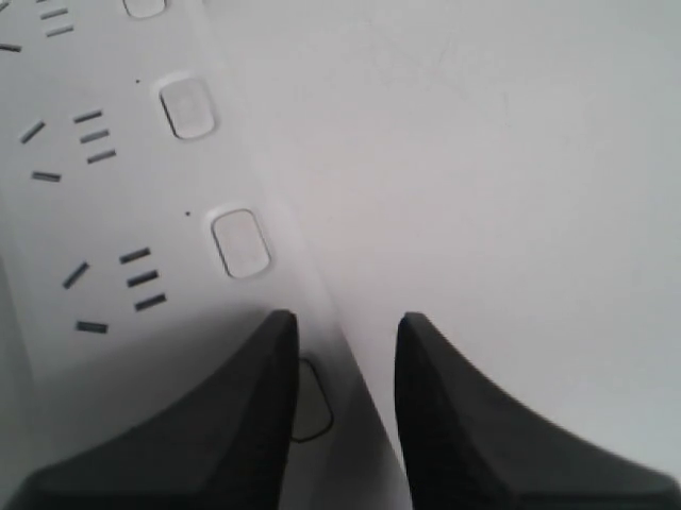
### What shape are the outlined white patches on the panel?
They are rectangles with rounded corners.

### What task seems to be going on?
Reaching toward a white panel

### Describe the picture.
Two dark gripper fingers are in front of a white panel with a column of rounded rectangular patches and small dark slots, next to a plain pale surface.

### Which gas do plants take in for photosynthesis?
Plants take in carbon dioxide for photosynthesis.

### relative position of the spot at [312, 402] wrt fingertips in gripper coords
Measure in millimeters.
Left by 8 mm; down by 5 mm; back by 1 mm.

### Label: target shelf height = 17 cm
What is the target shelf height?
The target shelf height is 17 cm.

